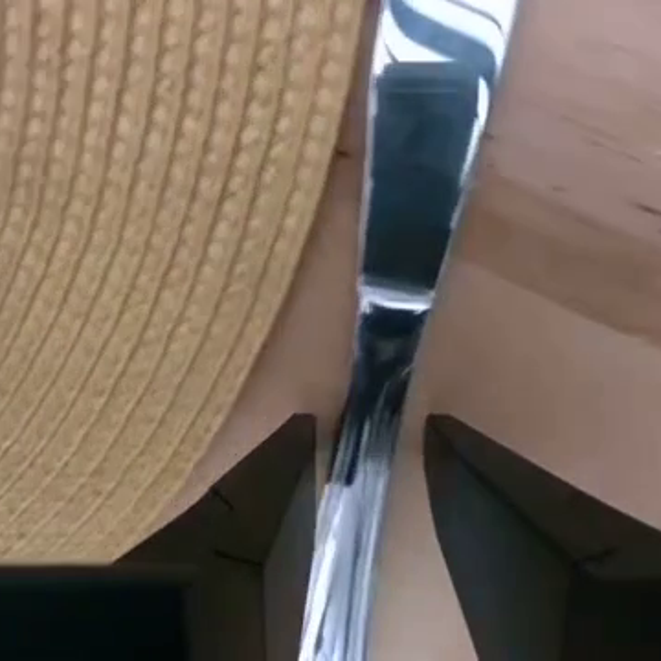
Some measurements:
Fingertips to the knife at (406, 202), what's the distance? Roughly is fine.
0.04 m
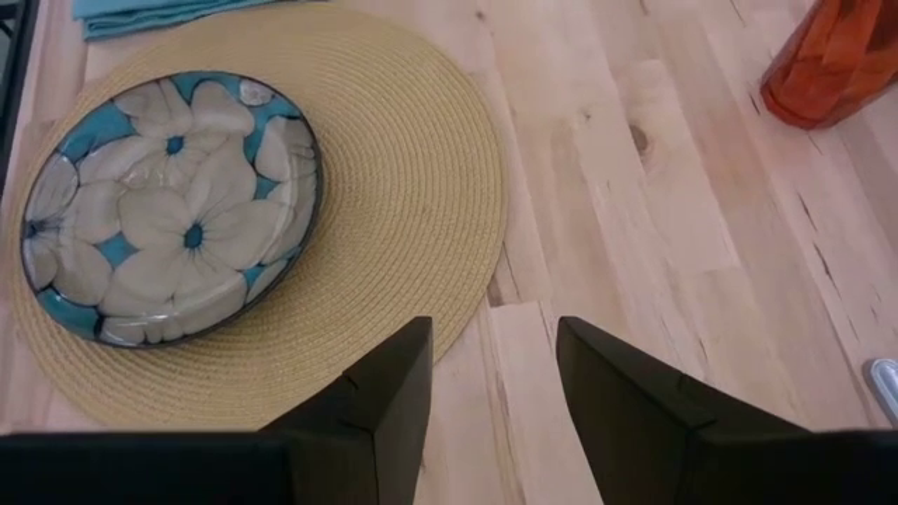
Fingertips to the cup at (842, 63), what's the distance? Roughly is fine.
0.33 m
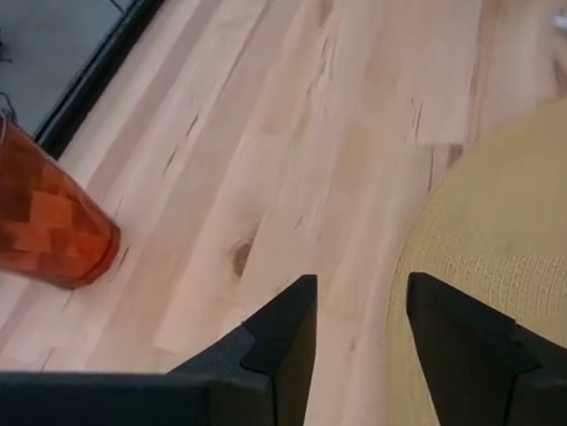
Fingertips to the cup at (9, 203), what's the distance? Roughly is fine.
0.23 m
